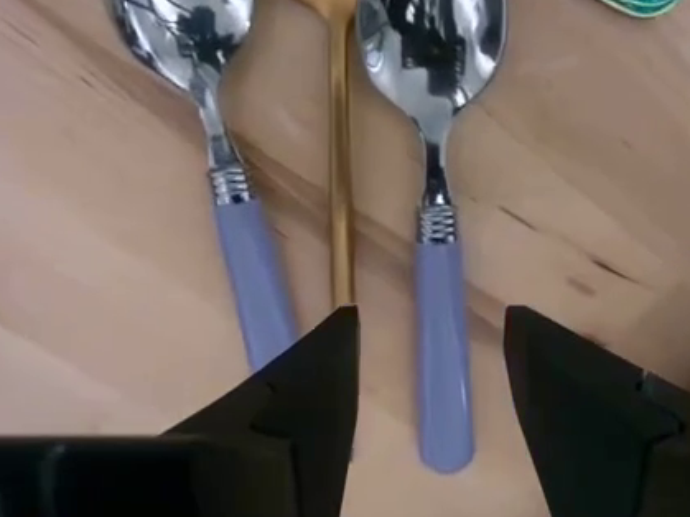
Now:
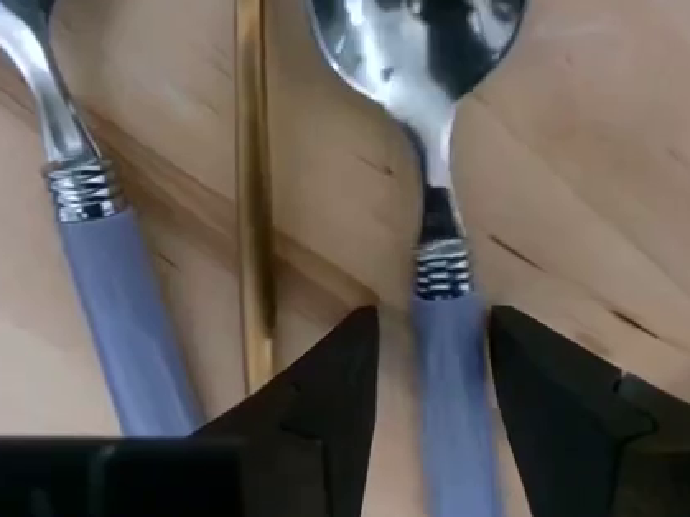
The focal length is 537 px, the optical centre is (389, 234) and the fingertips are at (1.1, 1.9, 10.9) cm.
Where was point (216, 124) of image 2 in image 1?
[315, 140]
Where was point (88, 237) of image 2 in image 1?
[231, 216]
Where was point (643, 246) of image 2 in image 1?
[610, 212]
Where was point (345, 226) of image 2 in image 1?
[397, 204]
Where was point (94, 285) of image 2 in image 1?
[233, 246]
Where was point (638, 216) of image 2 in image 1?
[605, 190]
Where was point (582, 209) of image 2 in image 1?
[564, 186]
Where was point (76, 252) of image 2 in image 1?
[223, 224]
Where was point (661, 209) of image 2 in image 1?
[621, 184]
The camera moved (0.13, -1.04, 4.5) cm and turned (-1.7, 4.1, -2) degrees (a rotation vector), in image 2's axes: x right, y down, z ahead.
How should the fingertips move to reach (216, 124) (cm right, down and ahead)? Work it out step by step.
Match in image 1: (315, 140)
Lens distortion: small
With the camera's turn undone = (315, 140) rotated by (1.7, -4.1, 2) degrees = (279, 119)
Disparity in x = 279 - 216 = 63 px
Pixels from centre = 279 - 389 = -110 px
Depth = (focal length · move right - pixels from centre · move ahead) / disparity = (537 · 0.13 - (-110) · 4.5) / 63 = (69.81 - (-495)) / 63 = 564.81 / 63 = 9.0 cm
Right of the camera = (x - centre x) · depth / focal length = (216 - 389) · 9.0 / 537 = -2.9 cm
Down from the camera = (y - centre y) · depth / focal length = (124 - 234) · 9.0 / 537 = -1.8 cm
Offset = (right, down, depth) - fingertips = (-2.9, -1.8, 9.0) - (1.1, 1.9, 10.9) = (-4.0, -3.7, -1.9) cm
Is that point where the fingertips would close? no
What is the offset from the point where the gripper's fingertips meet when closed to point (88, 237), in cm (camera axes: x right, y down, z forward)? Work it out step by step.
Match in image 1: (231, 216)
Lens distortion: small
With the camera's turn undone = (231, 216) rotated by (1.7, -4.1, 2) degrees = (189, 193)
Disparity in x = 189 - 88 = 101 px
Pixels from centre = 189 - 389 = -200 px
Depth = (focal length · move right - pixels from centre · move ahead) / disparity = (537 · 0.13 - (-200) · 4.5) / 101 = (69.81 - (-900)) / 101 = 969.81 / 101 = 9.6 cm
Right of the camera = (x - centre x) · depth / focal length = (88 - 389) · 9.6 / 537 = -5.4 cm
Down from the camera = (y - centre y) · depth / focal length = (237 - 234) · 9.6 / 537 = 0.1 cm
Offset = (right, down, depth) - fingertips = (-5.4, 0.1, 9.6) - (1.1, 1.9, 10.9) = (-6.5, -1.8, -1.3) cm
Is that point where the fingertips would close? no
